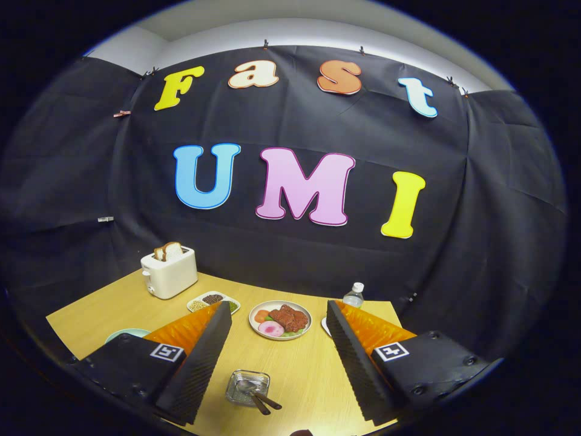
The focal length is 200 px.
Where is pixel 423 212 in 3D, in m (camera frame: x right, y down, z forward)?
(0.515, -0.031, 0.645)

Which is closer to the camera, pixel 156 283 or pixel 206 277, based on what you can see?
pixel 156 283

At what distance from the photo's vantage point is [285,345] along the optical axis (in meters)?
0.436

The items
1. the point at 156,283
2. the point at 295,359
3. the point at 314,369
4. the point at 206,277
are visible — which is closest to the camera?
the point at 314,369

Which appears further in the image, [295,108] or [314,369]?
[295,108]

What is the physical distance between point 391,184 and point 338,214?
9.34 inches

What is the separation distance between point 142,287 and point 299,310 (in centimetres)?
63.3

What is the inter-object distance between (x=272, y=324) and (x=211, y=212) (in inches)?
20.55

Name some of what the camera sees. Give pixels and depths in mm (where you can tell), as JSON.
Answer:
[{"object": "water bottle", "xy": [354, 295]}, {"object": "wooden table", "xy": [132, 306], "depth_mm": 458}, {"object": "white toaster", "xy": [169, 272], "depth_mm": 566}, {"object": "sectioned dish", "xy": [213, 301]}]

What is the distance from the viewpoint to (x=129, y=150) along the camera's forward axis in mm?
720

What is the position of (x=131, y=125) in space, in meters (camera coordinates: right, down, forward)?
(-0.845, -0.590, 0.685)

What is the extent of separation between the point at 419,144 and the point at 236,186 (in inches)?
28.48

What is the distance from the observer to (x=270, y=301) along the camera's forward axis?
626 millimetres

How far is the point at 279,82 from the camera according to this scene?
1.927 ft

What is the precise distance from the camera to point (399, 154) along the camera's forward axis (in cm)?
60.9

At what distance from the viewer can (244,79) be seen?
1.949 ft

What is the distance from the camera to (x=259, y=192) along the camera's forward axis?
69.9 centimetres

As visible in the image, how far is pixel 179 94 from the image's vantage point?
0.628 meters
